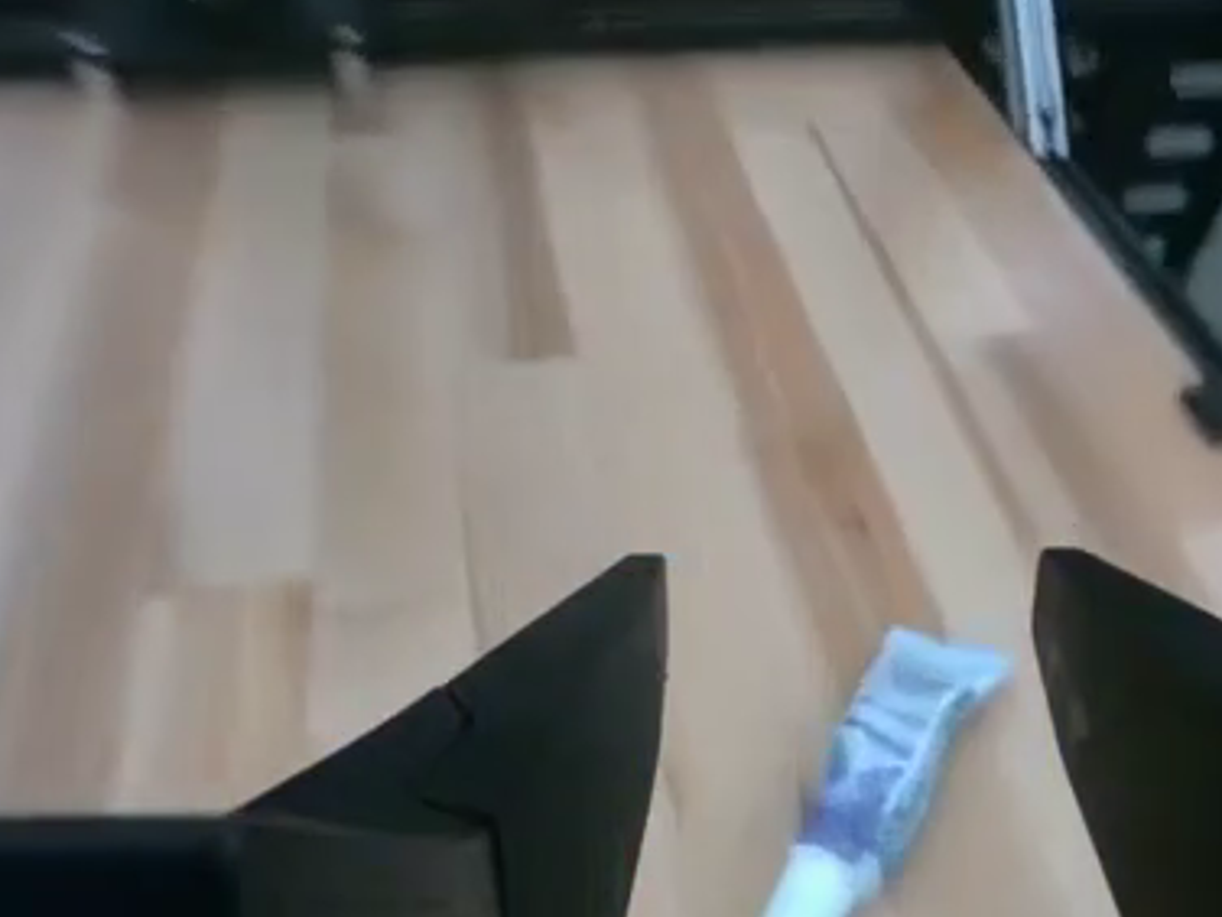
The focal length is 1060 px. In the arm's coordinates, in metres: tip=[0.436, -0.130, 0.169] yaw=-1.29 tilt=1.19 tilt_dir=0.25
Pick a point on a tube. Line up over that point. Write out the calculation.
Tube: at (879, 795)
Where the gripper would land: below the image
Gap right in the image ≈ 0.029 m
Gap up in the image ≈ 0.054 m
Image right, in the arm's axes = (cos(yaw), sin(yaw)) = (cos(-1.29), sin(-1.29)) = (0.277, -0.961)
Image up, in the arm's axes = (-sin(yaw), cos(yaw)) = (0.961, 0.277)
Move = gap right × image right + gap up × image up = 0.029 × (0.277, -0.961) + 0.054 × (0.961, 0.277) = (0.060, -0.013) m
Target = tip + move = (0.436, -0.130) + (0.060, -0.013) = (0.496, -0.143) m
Length of the move = √(0.060² + (-0.013)²) = 0.061 m
Lined up to begin with (within 0.02 m)? 0.061 ≥ 0.02, so no
